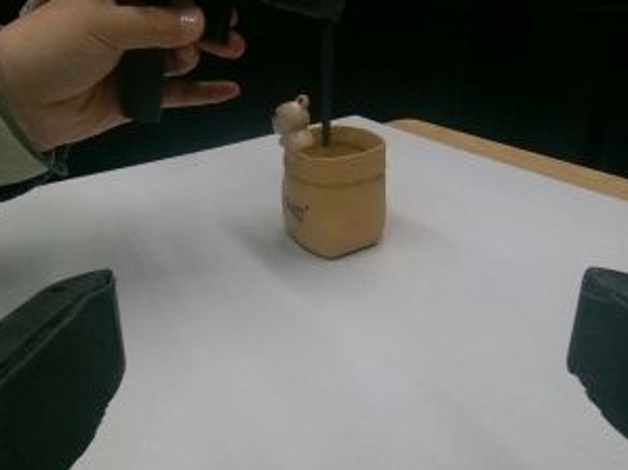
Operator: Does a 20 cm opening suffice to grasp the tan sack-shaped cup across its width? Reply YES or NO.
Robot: YES
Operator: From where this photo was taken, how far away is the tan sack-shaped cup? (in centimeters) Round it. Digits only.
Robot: 30
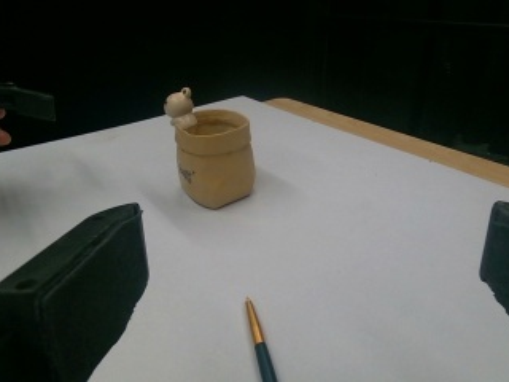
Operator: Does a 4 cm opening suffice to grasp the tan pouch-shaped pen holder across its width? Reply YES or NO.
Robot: NO
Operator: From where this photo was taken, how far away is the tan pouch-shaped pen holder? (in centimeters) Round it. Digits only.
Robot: 31
